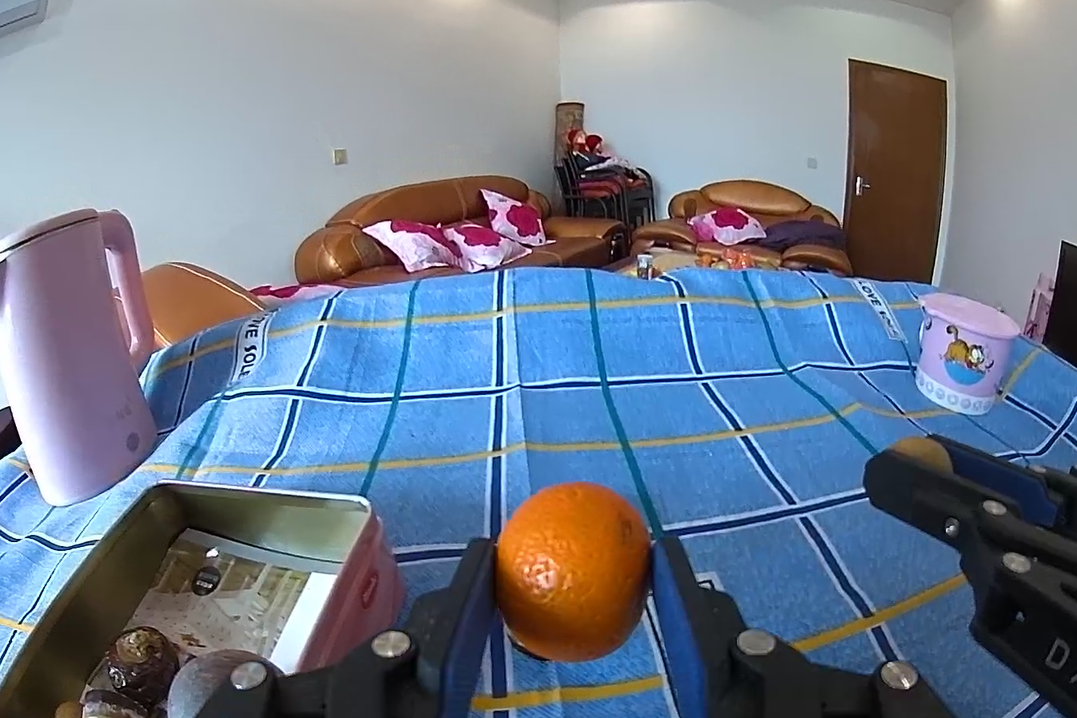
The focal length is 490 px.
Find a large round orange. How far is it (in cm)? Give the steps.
Position in the image: (572, 567)
Opposite edges: (496, 569), (646, 574)
Apparent span = sqrt((646 - 496)**2 + (574 - 569)**2) = 150 px
Actual span ~ 3.5 cm
Distance = focal length * actual span / apparent span = 490 * 3.5 / 150 = 11.4 cm
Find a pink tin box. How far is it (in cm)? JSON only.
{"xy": [967, 340], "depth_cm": 30.0}
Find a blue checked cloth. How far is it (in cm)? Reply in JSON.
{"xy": [732, 401], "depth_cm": 34.0}
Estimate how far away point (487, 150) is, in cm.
321.4
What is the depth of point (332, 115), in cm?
204.0
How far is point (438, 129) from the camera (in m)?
2.747
